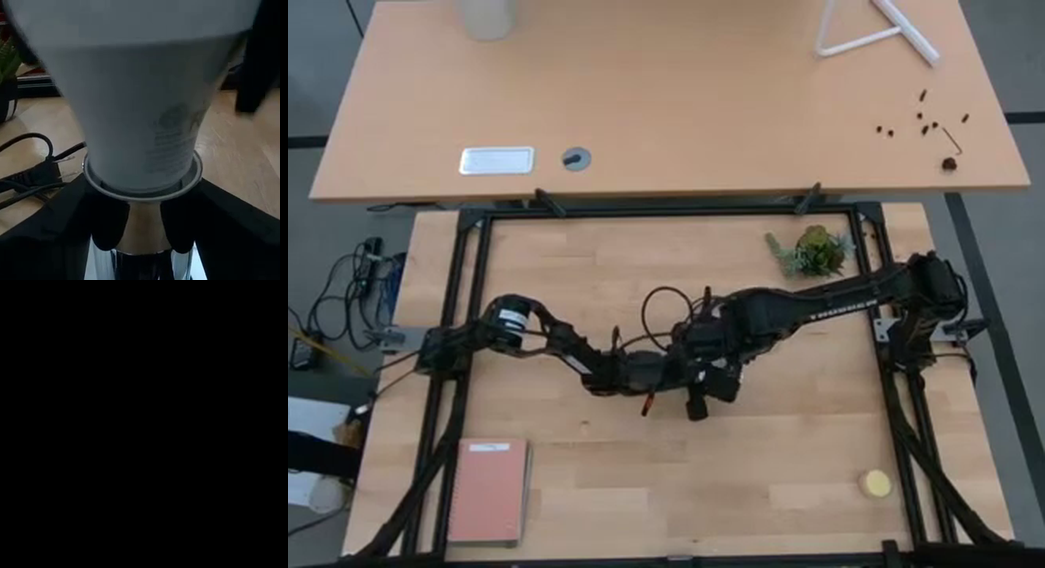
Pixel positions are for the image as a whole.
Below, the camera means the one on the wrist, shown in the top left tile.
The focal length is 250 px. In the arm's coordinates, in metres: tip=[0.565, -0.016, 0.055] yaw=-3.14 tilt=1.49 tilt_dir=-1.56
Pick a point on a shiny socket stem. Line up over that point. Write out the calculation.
Shiny socket stem: pixel (141, 248)
Going straight down, the gripper lands at: (145, 271)
Error right in the image ≈ -0.003 m
Error up in the image ≈ -0.029 m (as if seen from straight overhead; perspective puts the point's pixel above the landing spot)
Image right, in the arm's axes = (cos(yaw), sin(yaw)) = (cos(-3.14), sin(-3.14)) = (-1.000, -0.002)
Image up, in the arm's axes = (-sin(yaw), cos(yaw)) = (0.002, -1.000)
Move = error right * image right + error up * image up = -0.003 * (-1.000, -0.002) + (-0.029) * (0.002, -1.000) = (0.003, 0.029) m
Goal = tip + move = (0.565, -0.016) + (0.003, 0.029) = (0.568, 0.013) m
Length of the move = sqrt(0.003^2 + 0.029^2) = 0.029 m
Lined up before the move (within 0.02 m)? 0.029 >= 0.02, so no
